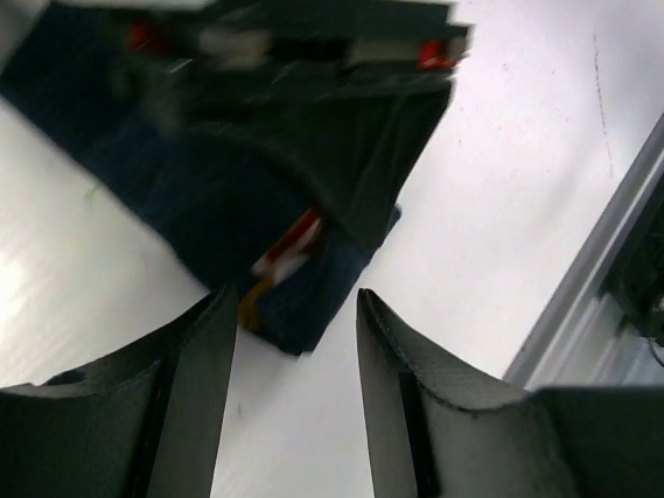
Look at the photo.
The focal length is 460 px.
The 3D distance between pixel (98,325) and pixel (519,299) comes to 9 inches.
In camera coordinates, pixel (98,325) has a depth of 7 inches.
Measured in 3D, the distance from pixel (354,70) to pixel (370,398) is 3 inches.
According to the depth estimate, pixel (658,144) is 13 inches from the camera.
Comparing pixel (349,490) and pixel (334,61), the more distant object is pixel (349,490).
